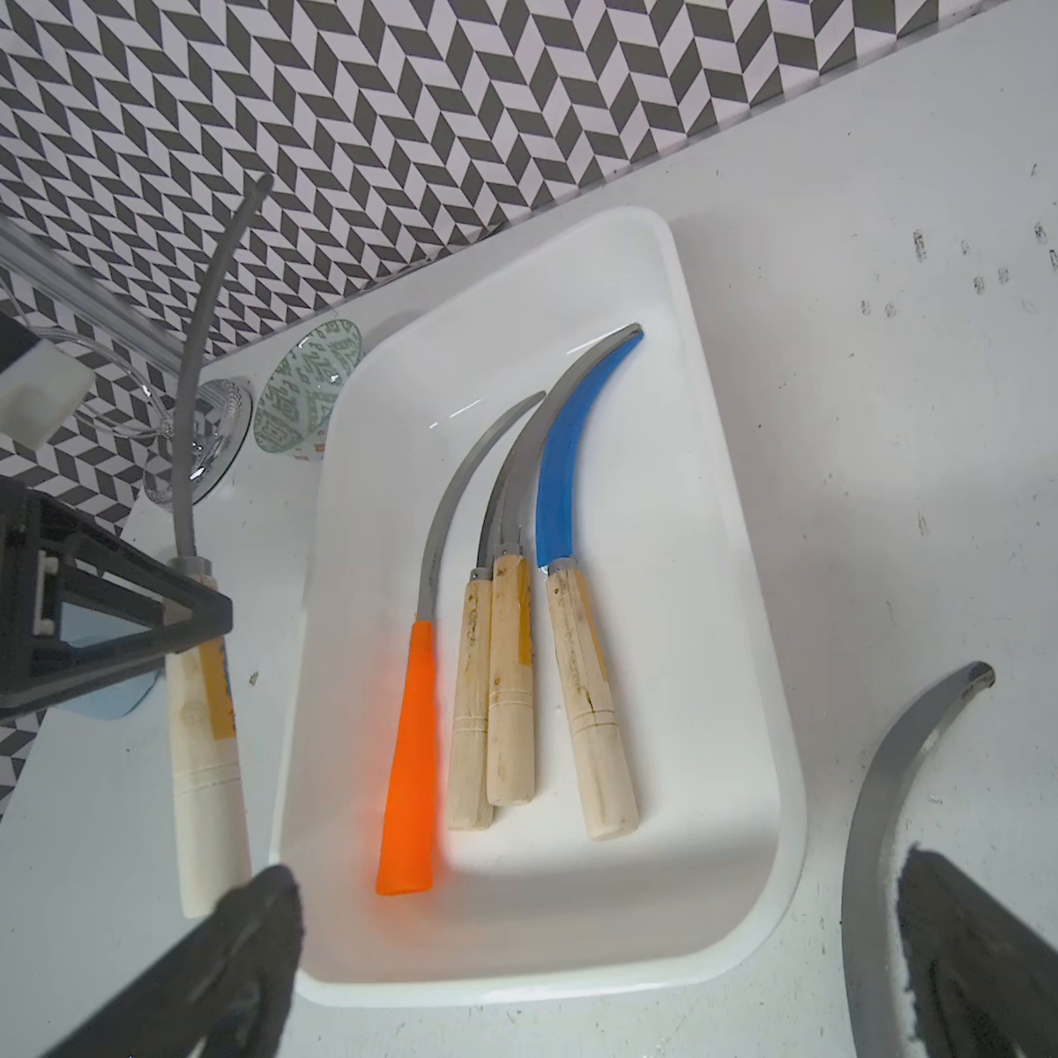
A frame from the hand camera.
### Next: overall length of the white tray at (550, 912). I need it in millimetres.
360mm.

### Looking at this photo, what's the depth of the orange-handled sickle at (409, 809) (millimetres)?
314mm.

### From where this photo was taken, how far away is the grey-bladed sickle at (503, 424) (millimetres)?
408mm.

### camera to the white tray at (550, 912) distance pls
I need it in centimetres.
26.3cm.

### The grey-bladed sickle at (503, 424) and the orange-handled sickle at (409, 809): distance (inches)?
9.2in.

